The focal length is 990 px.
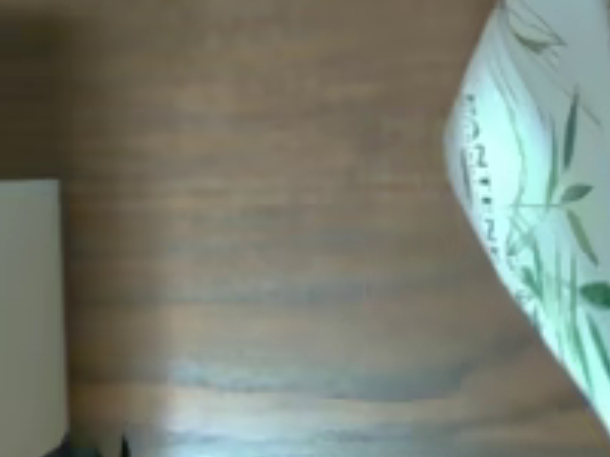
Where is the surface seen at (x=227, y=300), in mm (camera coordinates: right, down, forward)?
(-24, 23, 338)

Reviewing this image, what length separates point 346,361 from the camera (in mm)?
333

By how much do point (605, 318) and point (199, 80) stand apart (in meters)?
0.230

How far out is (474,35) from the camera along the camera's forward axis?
12.46 inches

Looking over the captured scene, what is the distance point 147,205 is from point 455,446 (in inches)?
5.10

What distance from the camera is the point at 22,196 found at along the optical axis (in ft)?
1.042

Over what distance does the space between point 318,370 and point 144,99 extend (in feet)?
0.350

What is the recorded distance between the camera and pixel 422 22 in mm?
319

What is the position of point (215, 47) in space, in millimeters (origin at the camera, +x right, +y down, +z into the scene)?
(-29, -60, 331)

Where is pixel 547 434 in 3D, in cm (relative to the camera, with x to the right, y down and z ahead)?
(8.1, 6.8, 32.4)

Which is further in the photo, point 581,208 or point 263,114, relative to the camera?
point 263,114

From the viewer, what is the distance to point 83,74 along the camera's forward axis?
339 millimetres

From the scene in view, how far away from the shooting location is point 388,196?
326mm

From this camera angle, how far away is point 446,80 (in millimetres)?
319

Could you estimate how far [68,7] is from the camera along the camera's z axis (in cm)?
33.8

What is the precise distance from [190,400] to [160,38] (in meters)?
0.121

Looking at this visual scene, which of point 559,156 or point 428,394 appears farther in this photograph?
point 428,394

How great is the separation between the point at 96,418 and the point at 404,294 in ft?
0.366

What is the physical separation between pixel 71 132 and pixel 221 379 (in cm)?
9.6

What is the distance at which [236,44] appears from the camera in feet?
1.083

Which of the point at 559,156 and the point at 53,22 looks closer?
the point at 559,156
